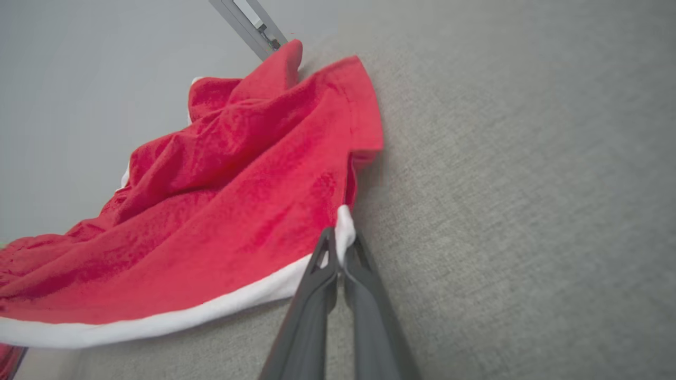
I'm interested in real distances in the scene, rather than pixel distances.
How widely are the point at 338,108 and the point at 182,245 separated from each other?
125 mm

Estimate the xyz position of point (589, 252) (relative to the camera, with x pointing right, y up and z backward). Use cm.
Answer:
(7.4, -1.2, -7.4)

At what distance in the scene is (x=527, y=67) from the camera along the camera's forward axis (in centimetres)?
11.1

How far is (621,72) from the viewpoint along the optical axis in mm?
88

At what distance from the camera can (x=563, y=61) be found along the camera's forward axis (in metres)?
0.103

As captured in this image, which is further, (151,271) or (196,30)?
(196,30)

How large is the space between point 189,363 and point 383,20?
0.912ft

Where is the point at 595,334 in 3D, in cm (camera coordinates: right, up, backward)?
(6.9, -3.3, -6.7)

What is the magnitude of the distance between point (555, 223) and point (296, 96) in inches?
5.67

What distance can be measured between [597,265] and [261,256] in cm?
13.2

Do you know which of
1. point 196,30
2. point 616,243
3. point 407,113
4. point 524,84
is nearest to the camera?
point 616,243

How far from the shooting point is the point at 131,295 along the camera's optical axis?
0.530ft

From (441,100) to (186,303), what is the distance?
6.73 inches

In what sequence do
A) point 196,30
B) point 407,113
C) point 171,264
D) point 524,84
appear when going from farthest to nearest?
1. point 196,30
2. point 171,264
3. point 407,113
4. point 524,84

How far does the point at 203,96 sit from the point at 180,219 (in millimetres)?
126

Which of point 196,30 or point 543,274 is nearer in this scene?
point 543,274

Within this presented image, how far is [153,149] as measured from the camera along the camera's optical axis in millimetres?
205

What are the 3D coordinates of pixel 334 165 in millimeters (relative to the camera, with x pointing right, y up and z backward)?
(-2, 23, -134)

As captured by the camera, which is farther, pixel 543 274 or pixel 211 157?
pixel 211 157

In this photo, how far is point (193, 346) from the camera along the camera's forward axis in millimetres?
140

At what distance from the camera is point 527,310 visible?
77 mm

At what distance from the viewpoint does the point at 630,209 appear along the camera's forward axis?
7.2 cm

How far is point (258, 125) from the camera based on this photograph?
164 mm
